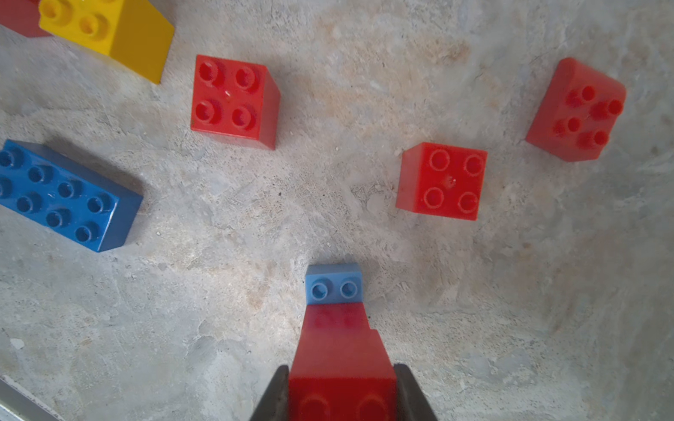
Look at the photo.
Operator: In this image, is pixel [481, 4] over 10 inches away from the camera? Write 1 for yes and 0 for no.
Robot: 0
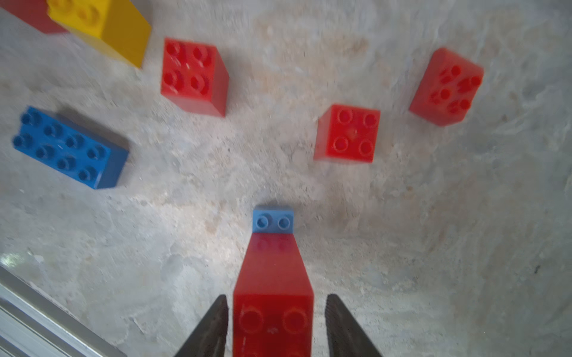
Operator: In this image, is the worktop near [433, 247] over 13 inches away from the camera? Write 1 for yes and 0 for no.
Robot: 0
